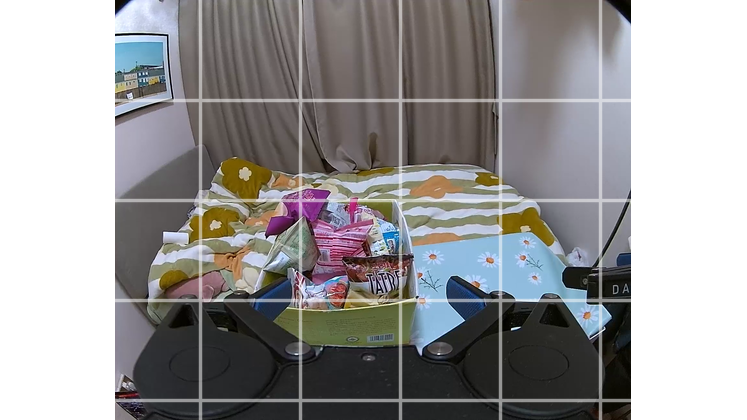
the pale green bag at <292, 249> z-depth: 39.6cm
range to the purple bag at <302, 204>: 42.1cm
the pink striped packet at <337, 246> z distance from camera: 38.5cm
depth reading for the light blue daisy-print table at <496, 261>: 51.8cm
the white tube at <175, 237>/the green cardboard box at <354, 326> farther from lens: The white tube
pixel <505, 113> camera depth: 127.1cm
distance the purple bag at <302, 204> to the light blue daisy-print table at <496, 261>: 45.8cm
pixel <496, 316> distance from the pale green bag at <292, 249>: 36.5cm
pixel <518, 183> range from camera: 129.8cm
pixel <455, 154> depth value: 157.3cm
